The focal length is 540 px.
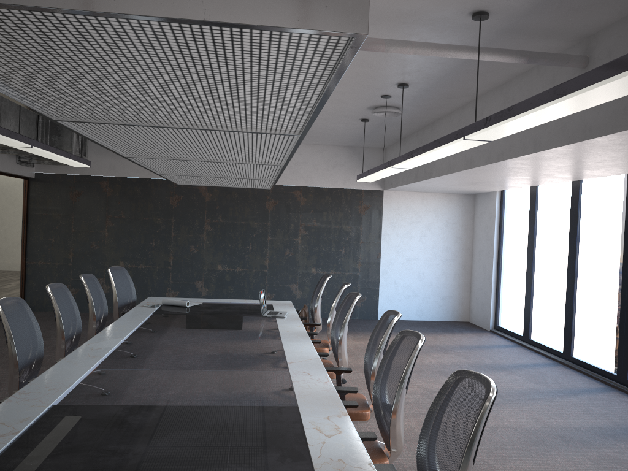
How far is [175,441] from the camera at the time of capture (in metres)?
2.56

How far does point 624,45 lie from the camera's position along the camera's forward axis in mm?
3807

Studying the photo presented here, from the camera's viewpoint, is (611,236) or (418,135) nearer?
(611,236)

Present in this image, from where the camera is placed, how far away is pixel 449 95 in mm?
6259

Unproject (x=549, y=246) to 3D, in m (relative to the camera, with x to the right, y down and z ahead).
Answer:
(3.57, 0.17, 8.23)

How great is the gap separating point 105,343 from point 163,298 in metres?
2.19

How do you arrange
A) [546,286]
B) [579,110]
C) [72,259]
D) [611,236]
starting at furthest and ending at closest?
[72,259] > [546,286] > [611,236] > [579,110]

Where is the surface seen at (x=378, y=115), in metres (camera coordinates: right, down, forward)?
(0.86, -1.59, 7.21)

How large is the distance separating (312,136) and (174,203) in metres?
2.91

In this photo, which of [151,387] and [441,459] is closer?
[441,459]

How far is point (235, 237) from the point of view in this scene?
1035 cm

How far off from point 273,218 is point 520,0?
7237 mm

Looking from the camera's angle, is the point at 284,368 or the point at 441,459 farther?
the point at 284,368

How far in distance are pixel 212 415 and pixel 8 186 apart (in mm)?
7938

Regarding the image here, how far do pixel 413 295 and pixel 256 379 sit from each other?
296 inches

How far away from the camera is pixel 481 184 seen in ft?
27.5

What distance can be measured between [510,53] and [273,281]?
708cm

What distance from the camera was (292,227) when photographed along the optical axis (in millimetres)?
10460

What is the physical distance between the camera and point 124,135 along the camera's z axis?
3.45m

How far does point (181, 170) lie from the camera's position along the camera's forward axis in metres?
5.77

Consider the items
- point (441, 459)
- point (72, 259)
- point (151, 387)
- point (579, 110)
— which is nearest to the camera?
point (441, 459)

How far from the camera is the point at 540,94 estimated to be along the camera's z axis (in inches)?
112

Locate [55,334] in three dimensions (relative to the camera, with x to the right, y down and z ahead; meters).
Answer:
(-3.87, 1.48, 8.13)
